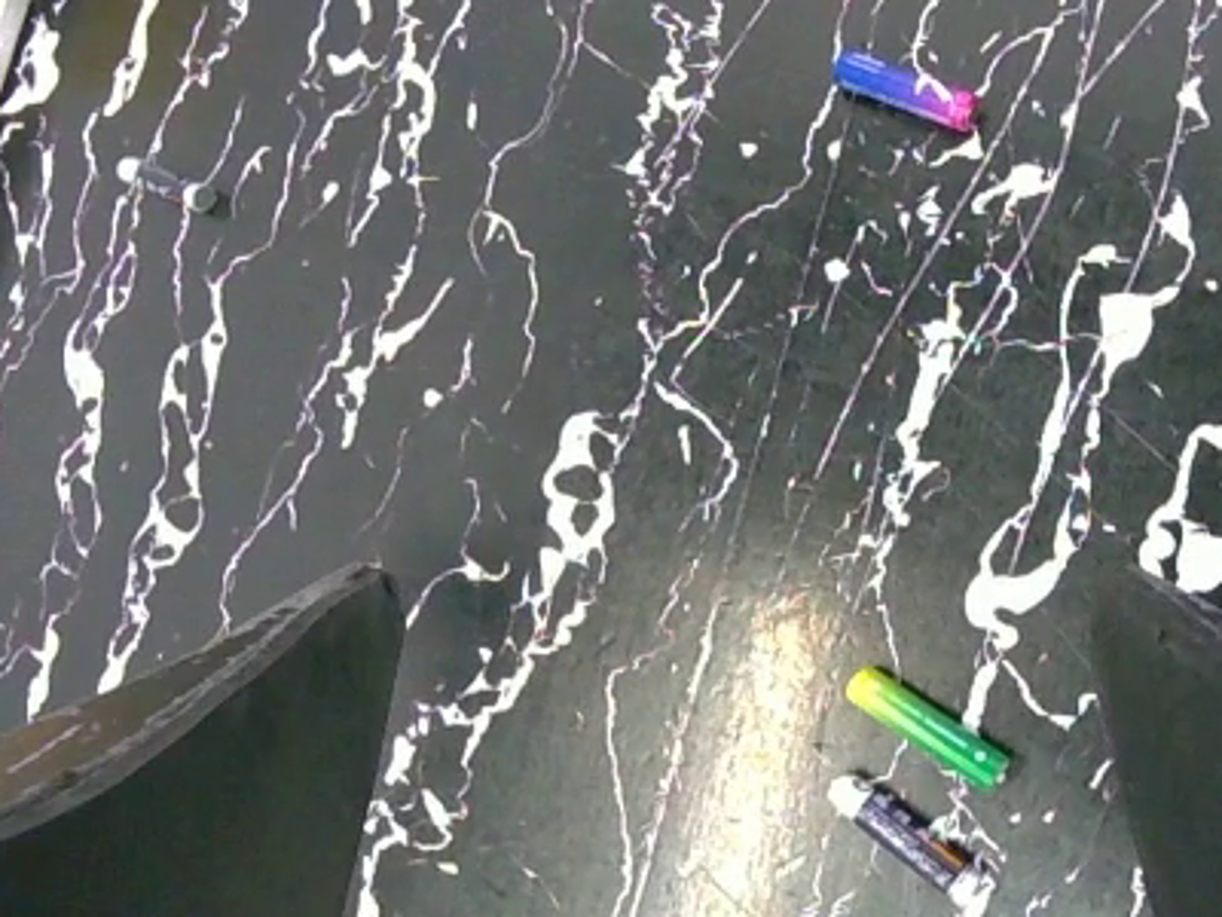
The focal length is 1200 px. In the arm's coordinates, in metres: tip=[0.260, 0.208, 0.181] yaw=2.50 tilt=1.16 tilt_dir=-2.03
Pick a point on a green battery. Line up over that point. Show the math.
Green battery: pixel (875, 692)
Going straight down, the gripper lands at: (1017, 678)
Error right in the picture ≈ -0.034 m
Error up in the picture ≈ -0.003 m
Picture right, in the arm's axes = (cos(yaw), sin(yaw)) = (cos(2.50), sin(2.50)) = (-0.801, 0.598)
Picture up, in the arm's axes = (-sin(yaw), cos(yaw)) = (-0.598, -0.801)
Move = error right * picture right + error up * picture up = -0.034 * (-0.801, 0.598) + (-0.003) * (-0.598, -0.801) = (0.029, -0.018) m
New position = tip + move = (0.260, 0.208) + (0.029, -0.018) = (0.289, 0.190) m
Distance to move = sqrt(0.029^2 + (-0.018)^2) = 0.034 m
Lined up already (within 0.02 m)? 0.034 >= 0.02, so no
